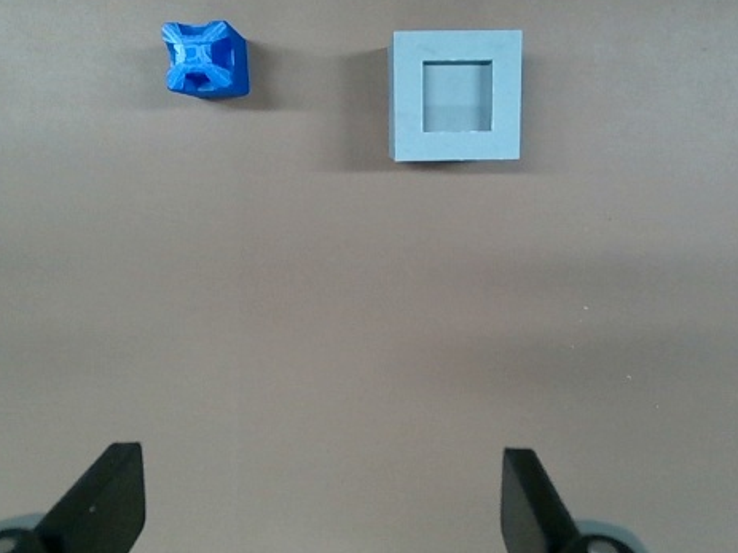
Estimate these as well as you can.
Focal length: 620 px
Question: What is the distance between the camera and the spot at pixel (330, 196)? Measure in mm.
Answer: Roughly 516 mm.

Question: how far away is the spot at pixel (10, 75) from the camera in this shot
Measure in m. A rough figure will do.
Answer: Depth: 0.48 m.

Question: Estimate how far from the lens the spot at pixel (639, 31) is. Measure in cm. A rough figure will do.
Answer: 49 cm, roughly.

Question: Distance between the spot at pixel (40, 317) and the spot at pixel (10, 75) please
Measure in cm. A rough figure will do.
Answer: Estimated: 20 cm.

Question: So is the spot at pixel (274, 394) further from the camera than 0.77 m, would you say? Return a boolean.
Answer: False

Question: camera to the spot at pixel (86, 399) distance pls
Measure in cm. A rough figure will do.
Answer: 55 cm.

